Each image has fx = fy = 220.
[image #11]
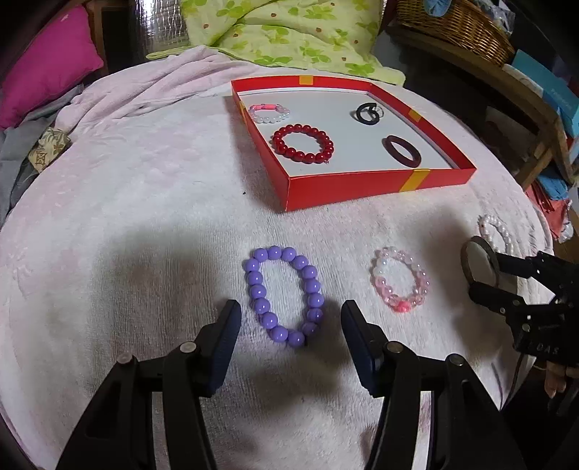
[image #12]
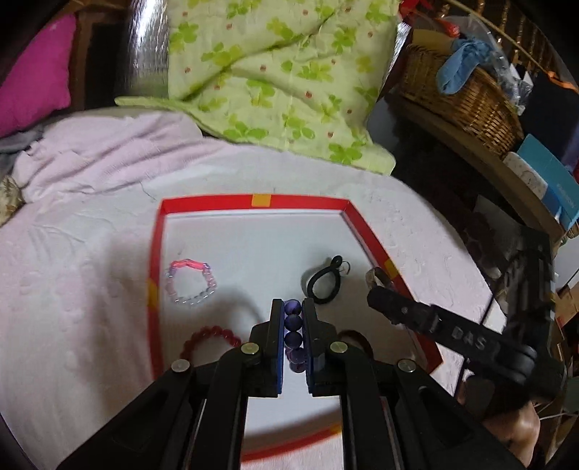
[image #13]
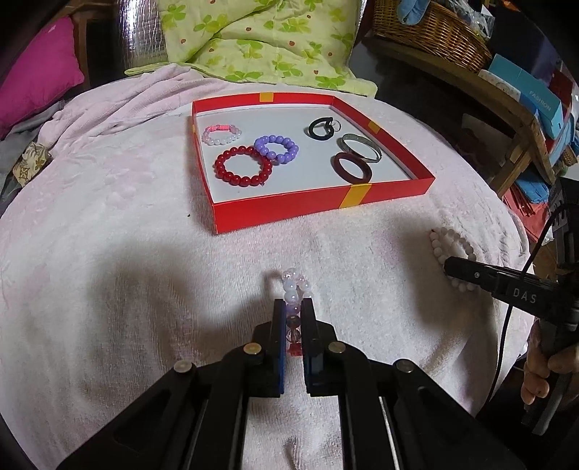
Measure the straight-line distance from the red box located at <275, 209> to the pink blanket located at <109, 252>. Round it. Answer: It comes to 15 cm.
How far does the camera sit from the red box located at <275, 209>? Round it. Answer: I'd estimate 17 cm.
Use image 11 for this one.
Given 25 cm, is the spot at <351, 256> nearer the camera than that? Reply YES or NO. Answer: YES
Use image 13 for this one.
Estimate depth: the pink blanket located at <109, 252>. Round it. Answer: 14 cm.
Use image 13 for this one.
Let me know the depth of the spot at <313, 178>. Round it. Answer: 22 cm.
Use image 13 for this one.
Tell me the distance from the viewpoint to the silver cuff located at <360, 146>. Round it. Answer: I'd say 28 cm.
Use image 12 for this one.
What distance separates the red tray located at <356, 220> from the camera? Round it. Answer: Looks like 31 cm.
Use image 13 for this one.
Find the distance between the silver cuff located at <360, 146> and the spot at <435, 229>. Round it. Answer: Roughly 16 cm in a straight line.
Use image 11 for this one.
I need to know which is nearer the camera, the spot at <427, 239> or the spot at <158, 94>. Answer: The spot at <427, 239> is in front.
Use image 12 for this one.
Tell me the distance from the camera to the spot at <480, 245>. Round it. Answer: Approximately 60 cm.
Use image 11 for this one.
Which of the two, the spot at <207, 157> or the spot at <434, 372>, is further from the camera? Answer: The spot at <207, 157> is more distant.
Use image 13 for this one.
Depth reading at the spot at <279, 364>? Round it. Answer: It's about 7 cm away.
